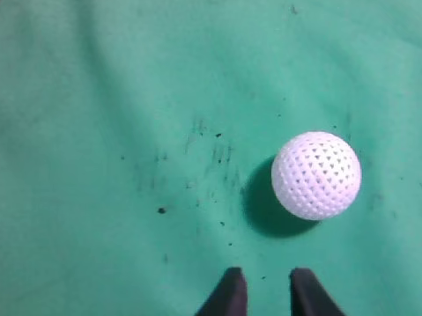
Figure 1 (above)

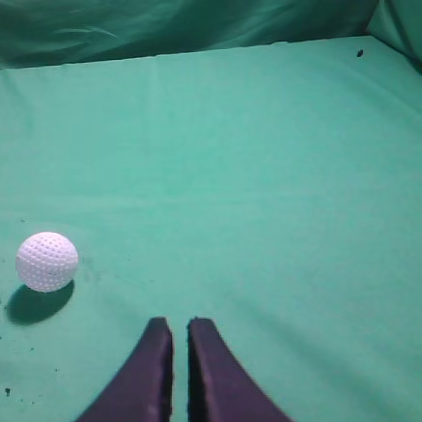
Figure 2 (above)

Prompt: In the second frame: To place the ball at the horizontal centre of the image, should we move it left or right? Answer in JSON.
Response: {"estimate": "right"}

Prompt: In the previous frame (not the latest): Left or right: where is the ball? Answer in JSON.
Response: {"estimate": "right"}

